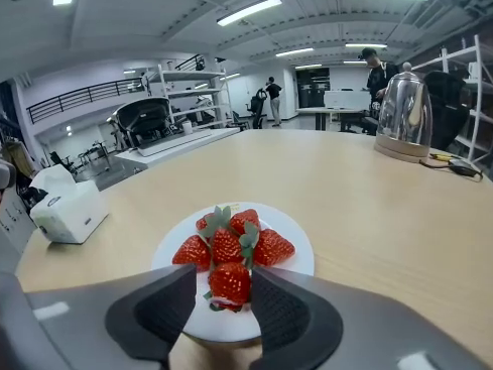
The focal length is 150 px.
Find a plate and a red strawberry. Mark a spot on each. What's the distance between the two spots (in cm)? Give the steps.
Plate: pixel (212, 326), depth ≈ 8.2 cm
Red strawberry: pixel (195, 251), depth ≈ 11.9 cm
Difference in the image plane ≈ 4.4 cm
Depth difference = 11.9 − 8.2 = 3.7 cm
Straight-line distance = √(difference in the image plane² + depth difference²) = √(4.4² + 3.7²) = 5.7 cm
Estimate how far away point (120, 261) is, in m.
0.156
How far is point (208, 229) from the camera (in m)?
0.133
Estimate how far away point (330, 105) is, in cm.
171.4
